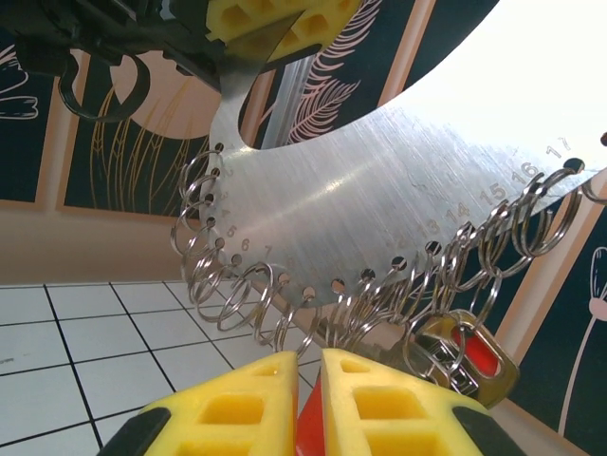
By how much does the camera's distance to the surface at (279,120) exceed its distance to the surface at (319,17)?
roughly 73.0 centimeters
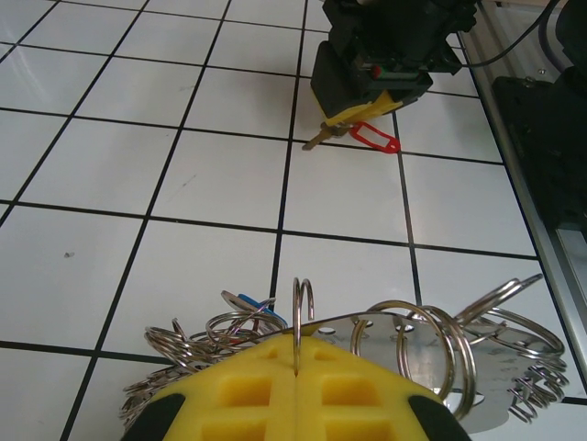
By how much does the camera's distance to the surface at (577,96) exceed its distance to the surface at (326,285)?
roughly 4.5 centimeters
